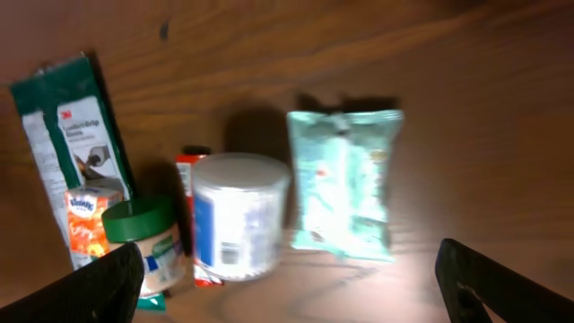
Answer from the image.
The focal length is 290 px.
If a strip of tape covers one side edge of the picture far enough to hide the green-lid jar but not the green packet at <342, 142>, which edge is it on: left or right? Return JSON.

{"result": "left"}

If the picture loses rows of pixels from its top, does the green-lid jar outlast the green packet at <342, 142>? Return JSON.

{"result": "yes"}

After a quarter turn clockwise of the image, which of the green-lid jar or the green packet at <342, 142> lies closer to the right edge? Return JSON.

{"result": "the green packet"}

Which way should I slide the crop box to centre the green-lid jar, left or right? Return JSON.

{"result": "left"}

